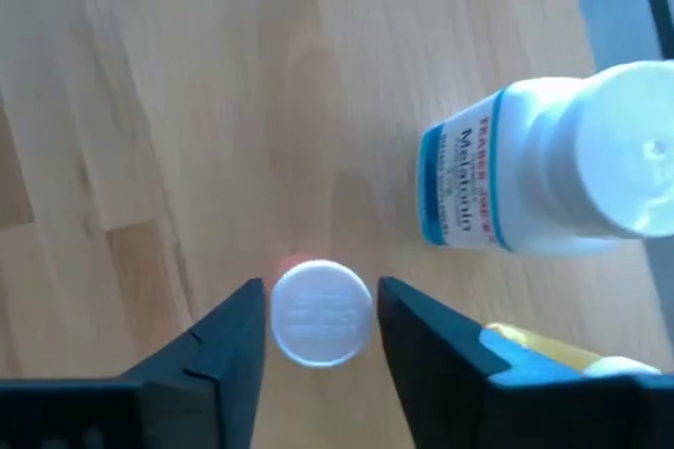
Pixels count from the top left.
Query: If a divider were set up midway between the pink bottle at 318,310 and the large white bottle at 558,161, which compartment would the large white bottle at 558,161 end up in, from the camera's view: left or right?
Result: right
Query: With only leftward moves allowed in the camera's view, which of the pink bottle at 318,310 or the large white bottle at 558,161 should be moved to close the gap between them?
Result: the large white bottle
